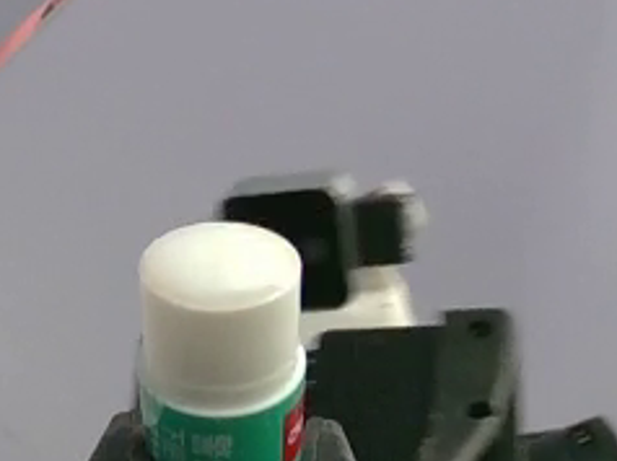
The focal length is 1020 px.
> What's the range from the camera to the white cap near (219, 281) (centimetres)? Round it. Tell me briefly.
The depth is 11 cm.
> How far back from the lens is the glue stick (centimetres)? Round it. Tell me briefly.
11 cm or so.
